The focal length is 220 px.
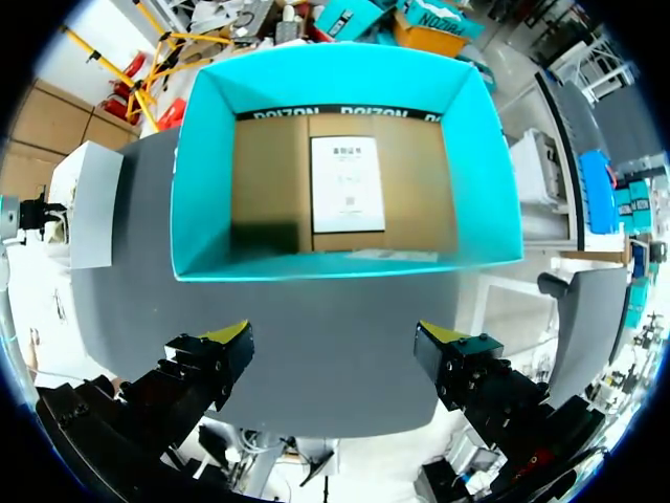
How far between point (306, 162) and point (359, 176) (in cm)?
9.1

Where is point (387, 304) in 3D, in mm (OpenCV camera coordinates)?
(86, 91, 351)

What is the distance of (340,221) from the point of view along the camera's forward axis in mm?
350

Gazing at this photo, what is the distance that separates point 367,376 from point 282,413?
19.6cm

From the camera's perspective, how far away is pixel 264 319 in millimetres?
349

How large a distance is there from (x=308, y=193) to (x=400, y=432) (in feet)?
1.762

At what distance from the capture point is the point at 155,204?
34.6 cm

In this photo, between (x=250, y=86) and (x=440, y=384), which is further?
(x=250, y=86)

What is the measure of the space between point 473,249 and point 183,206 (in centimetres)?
40.8

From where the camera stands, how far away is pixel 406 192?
0.348 metres

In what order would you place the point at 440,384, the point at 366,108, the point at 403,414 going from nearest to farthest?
the point at 440,384 < the point at 366,108 < the point at 403,414

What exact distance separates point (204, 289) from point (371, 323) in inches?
11.81

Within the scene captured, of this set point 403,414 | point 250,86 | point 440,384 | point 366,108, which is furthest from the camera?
point 403,414

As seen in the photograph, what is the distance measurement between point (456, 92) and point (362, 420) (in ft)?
2.076

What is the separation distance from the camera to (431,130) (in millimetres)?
342

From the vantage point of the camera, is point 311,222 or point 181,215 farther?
point 311,222

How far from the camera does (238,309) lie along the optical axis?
34.9cm

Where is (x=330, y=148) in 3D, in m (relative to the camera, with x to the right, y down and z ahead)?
(-0.009, -0.169, 0.346)

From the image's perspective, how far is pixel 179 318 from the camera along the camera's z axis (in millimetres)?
348

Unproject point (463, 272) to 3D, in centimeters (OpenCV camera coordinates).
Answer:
(23.1, 4.3, 35.4)

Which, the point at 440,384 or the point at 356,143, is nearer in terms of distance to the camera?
the point at 440,384

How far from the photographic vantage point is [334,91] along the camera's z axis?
0.282m

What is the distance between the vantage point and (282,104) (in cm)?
30.5
